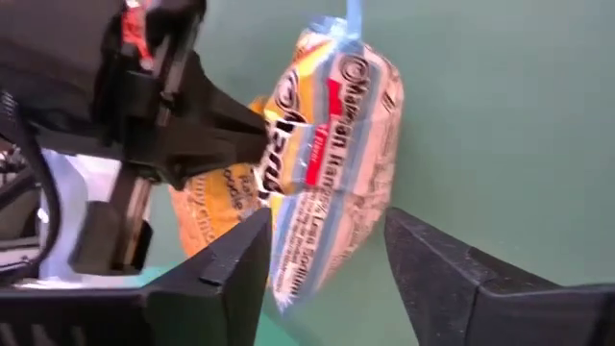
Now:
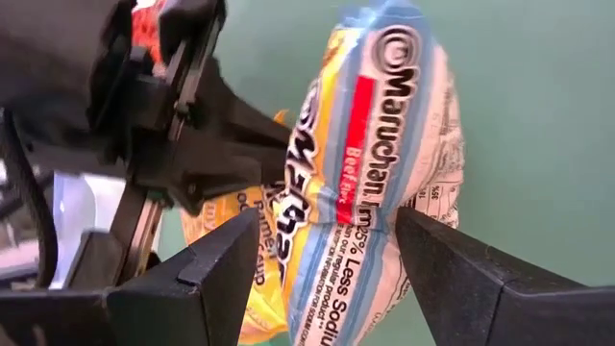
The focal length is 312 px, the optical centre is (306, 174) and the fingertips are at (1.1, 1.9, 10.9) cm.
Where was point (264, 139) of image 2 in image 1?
[239, 125]
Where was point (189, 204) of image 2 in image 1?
[175, 180]
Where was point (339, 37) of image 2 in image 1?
[308, 38]
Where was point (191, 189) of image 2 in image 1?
[177, 168]
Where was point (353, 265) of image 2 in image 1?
[317, 221]
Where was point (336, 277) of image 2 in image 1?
[305, 230]
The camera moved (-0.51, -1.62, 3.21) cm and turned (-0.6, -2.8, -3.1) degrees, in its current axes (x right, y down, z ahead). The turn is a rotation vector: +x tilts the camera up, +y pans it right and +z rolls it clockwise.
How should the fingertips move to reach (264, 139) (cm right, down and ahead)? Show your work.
Match in image 1: (239, 125)
Lens distortion: small
Corrected for the turn = (239, 125) rotated by (0.6, 2.8, 3.1) degrees = (257, 119)
Shift in y = 119 − 139 = -20 px
Pixels from centre = 119 − 174 = -55 px
Depth = (focal length × move down − pixels from centre × move ahead) / shift = (312 × (-1.62) − (-55) × 3.21) / (-20) = (-505.44 − (-176.55)) / (-20) = -328.89 / (-20) = 16.4 cm
Right of the camera = (x − centre x) × depth / focal length = (264 − 306) × 16.4 / 312 = -2.2 cm
Down from the camera = (y − centre y) × depth / focal length = (139 − 174) × 16.4 / 312 = -1.8 cm
Offset = (right, down, depth) − fingertips = (-2.2, -1.8, 16.4) − (1.1, 1.9, 10.9) = (-3.3, -3.7, 5.5) cm
Between the fingers? no
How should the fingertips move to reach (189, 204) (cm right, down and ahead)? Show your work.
Match in image 1: (175, 180)
Lens distortion: small
Corrected for the turn = (175, 180) rotated by (0.6, 2.8, 3.1) degrees = (193, 170)
Shift in y = 170 − 204 = -34 px
Pixels from centre = 170 − 174 = -4 px
Depth = (focal length × move down − pixels from centre × move ahead) / shift = (312 × (-1.62) − (-4) × 3.21) / (-34) = (-505.44 − (-12.84)) / (-34) = -492.6 / (-34) = 14.5 cm
Right of the camera = (x − centre x) × depth / focal length = (189 − 306) × 14.5 / 312 = -5.4 cm
Down from the camera = (y − centre y) × depth / focal length = (204 − 174) × 14.5 / 312 = 1.4 cm
Offset = (right, down, depth) − fingertips = (-5.4, 1.4, 14.5) − (1.1, 1.9, 10.9) = (-6.5, -0.5, 3.6) cm
Between the fingers? no
